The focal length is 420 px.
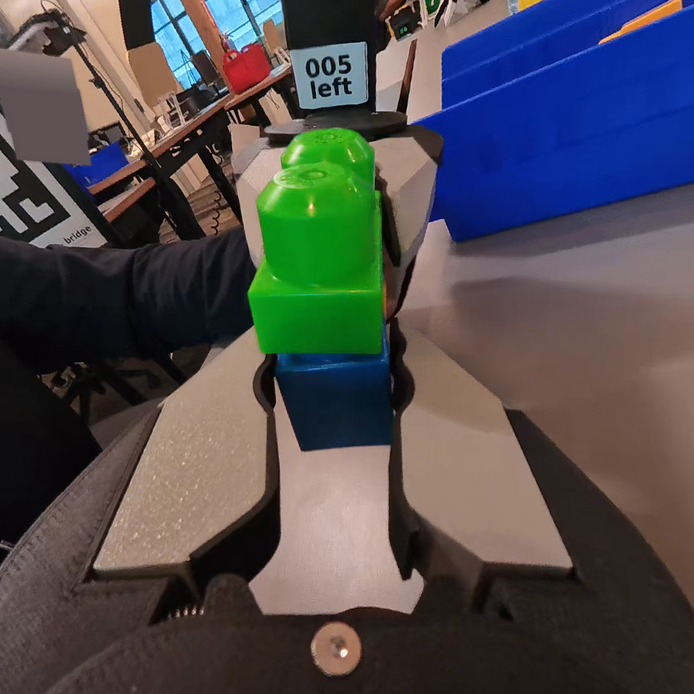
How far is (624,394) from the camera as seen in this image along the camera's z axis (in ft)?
0.63

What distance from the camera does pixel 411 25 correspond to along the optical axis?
188.7 centimetres

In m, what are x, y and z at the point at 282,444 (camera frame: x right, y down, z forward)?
(-0.042, 0.063, 0.261)

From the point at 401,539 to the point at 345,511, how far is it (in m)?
0.14

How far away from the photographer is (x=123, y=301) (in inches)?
15.87

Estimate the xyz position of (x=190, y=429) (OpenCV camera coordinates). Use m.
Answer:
(-0.033, 0.018, 0.085)

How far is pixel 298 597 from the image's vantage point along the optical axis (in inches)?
7.23

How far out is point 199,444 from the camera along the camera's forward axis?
82 mm

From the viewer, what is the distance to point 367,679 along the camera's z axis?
4.6 centimetres

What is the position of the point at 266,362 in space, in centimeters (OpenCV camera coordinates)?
(-2.1, 0.5, 10.8)

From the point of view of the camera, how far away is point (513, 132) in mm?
276

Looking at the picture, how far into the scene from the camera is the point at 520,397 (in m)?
0.21

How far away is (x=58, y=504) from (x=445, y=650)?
6.5cm

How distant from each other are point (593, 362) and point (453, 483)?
172mm

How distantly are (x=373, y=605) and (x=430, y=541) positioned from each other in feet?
0.41

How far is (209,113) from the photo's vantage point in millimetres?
2362
